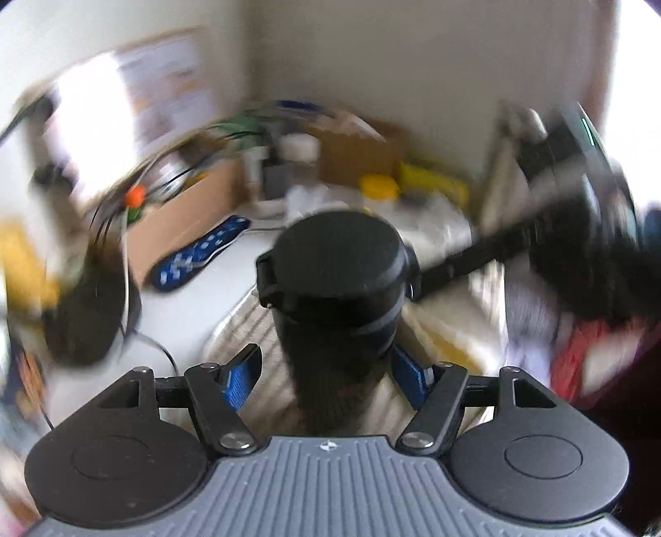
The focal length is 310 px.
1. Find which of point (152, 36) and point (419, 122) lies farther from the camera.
point (419, 122)
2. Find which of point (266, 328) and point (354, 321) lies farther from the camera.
point (266, 328)
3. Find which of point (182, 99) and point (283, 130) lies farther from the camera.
point (283, 130)
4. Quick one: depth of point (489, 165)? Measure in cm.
45.9 centimetres
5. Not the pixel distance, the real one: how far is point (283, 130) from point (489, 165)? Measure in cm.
42.5 centimetres
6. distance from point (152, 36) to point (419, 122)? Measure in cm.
56.0 centimetres
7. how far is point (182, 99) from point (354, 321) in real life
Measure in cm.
57.9 centimetres
